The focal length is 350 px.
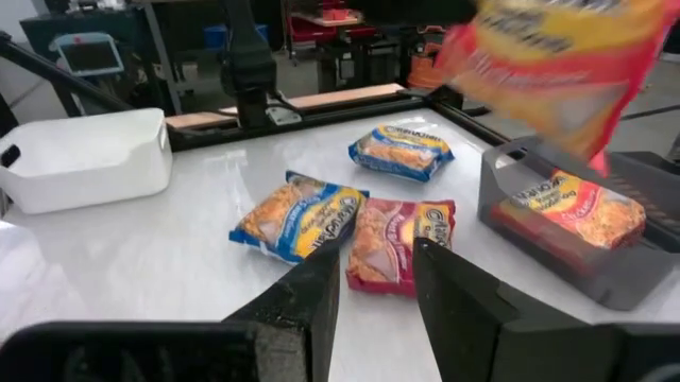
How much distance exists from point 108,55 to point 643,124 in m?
3.809

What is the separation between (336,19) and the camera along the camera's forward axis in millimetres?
2810

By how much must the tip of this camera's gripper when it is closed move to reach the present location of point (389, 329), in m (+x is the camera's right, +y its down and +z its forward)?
(0.031, 0.102, 0.191)

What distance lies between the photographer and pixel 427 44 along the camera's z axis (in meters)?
2.907

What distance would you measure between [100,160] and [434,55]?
2.798 m

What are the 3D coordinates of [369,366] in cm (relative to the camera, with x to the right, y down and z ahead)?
(2.2, 13.9, 27.3)

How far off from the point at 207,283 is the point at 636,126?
3335mm

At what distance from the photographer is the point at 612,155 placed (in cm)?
39.2

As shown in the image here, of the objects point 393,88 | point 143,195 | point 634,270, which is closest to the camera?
point 634,270

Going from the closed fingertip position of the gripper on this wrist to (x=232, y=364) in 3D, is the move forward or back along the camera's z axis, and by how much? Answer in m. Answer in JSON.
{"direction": "back", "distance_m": 0.073}

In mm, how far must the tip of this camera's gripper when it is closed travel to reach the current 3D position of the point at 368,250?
222

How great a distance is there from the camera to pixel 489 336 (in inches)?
2.39

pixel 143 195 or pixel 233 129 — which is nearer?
pixel 143 195

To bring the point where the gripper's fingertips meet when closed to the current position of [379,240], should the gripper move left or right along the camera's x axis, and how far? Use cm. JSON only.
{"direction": "right", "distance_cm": 2.6}

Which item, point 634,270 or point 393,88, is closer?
point 634,270

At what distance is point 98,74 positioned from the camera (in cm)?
213.0

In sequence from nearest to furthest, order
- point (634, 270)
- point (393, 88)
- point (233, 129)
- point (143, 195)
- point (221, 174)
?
point (634, 270)
point (143, 195)
point (221, 174)
point (233, 129)
point (393, 88)

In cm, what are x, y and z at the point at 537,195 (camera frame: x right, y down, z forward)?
(22.7, 0.4, 39.7)

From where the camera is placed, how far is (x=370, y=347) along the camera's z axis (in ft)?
0.939

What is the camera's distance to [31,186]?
401mm

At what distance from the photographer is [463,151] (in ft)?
1.861

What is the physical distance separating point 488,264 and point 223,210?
324mm

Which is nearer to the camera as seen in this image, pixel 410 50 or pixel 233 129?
pixel 233 129

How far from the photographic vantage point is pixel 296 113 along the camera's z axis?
25.91 inches

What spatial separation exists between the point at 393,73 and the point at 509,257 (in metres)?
3.010

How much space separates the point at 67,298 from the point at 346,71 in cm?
279.2

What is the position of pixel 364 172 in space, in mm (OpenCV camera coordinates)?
(34, -31, 518)
